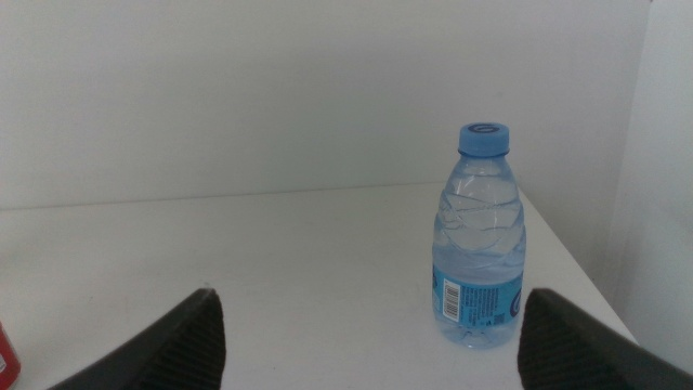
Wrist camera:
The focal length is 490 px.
Between the bottle near 480,238 and the can near 11,366, which sits closer to the tool tip?
Answer: bottle
